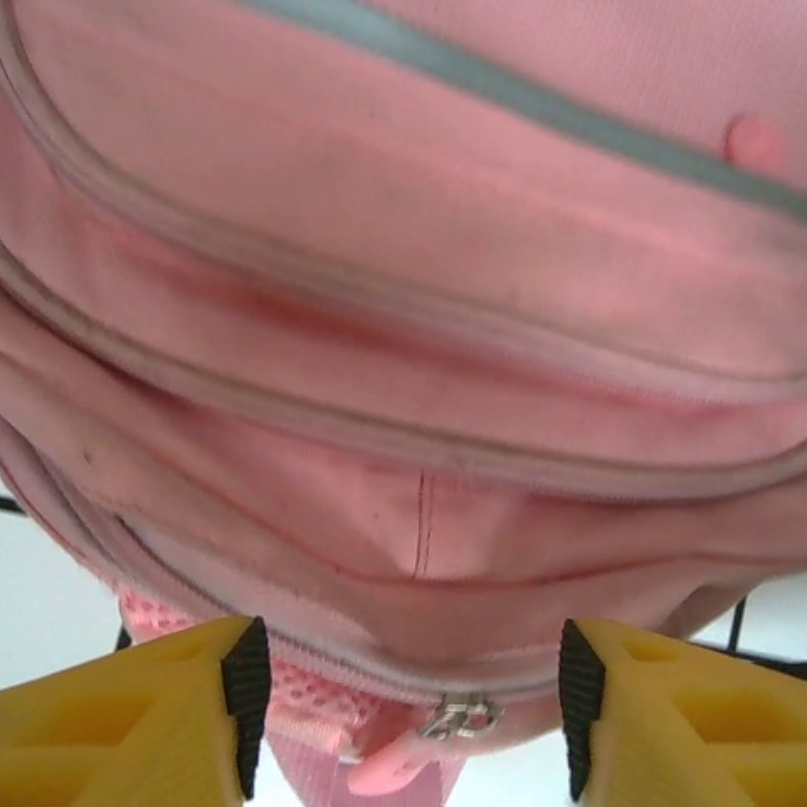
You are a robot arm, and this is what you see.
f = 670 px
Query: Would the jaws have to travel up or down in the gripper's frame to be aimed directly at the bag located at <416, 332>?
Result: Move the gripper up.
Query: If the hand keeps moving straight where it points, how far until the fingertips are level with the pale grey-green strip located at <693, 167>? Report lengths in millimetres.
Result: Roughly 102 mm ahead of the tips.
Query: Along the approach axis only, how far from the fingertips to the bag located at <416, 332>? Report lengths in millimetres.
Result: The bag located at <416, 332>: 63 mm.
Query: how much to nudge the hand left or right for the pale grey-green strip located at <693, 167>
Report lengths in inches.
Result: That's 2.7 in right.
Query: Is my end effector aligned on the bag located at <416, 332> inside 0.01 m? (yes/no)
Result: no
